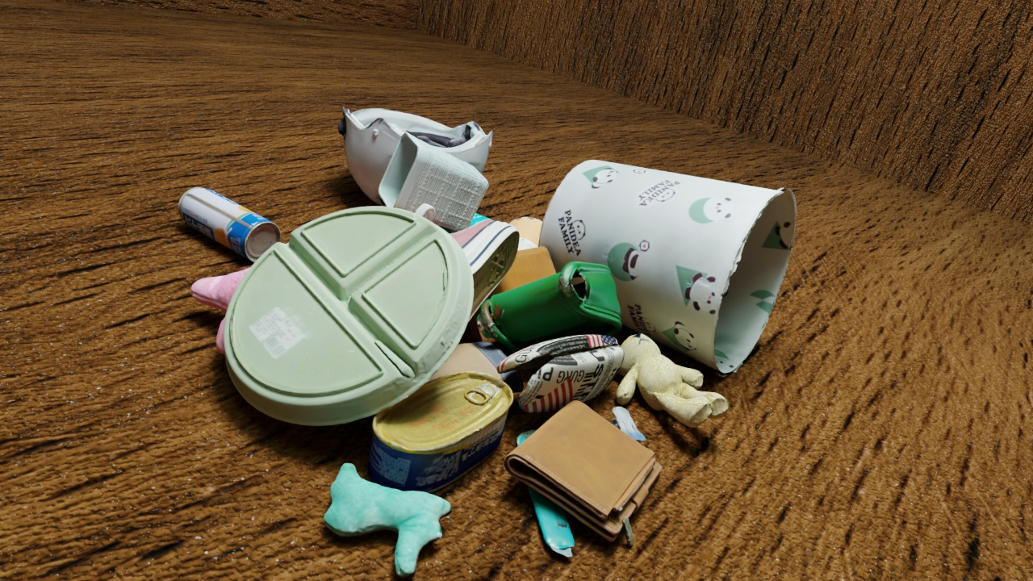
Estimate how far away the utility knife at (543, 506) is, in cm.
61.7
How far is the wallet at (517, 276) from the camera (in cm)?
86.4
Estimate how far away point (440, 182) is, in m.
0.93
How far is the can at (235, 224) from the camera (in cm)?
91.5
